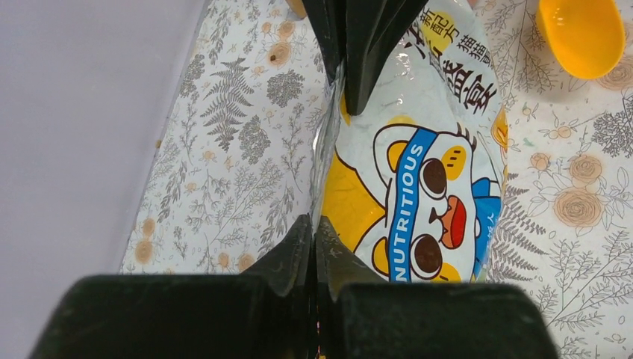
side shift to align with the scoop near (581,26): Right by 10.9 in
viewer distance to the scoop near (581,26): 13.0 in
